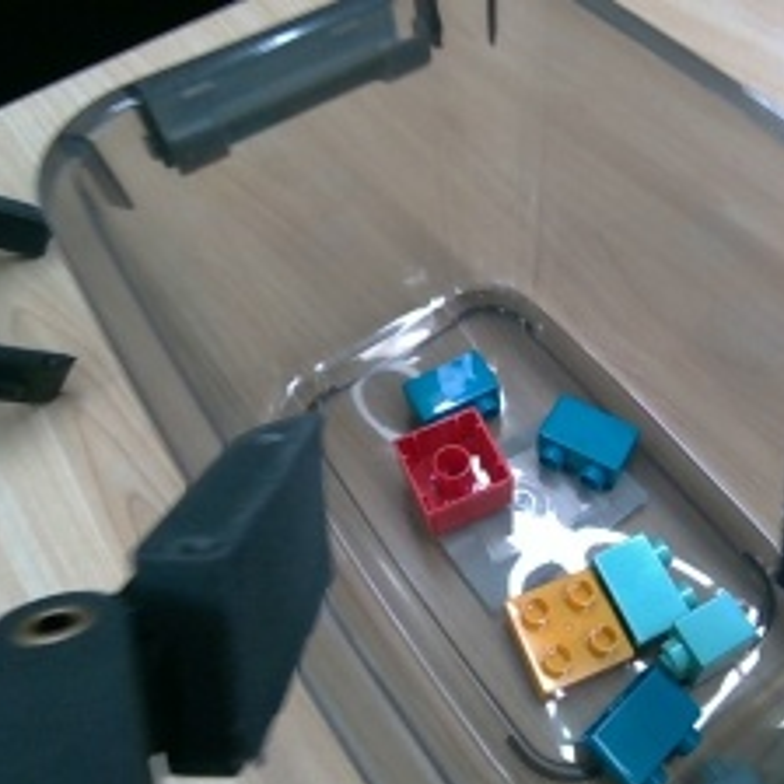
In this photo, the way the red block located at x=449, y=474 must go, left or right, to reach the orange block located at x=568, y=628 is right.
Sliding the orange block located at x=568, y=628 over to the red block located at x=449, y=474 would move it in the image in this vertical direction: up.
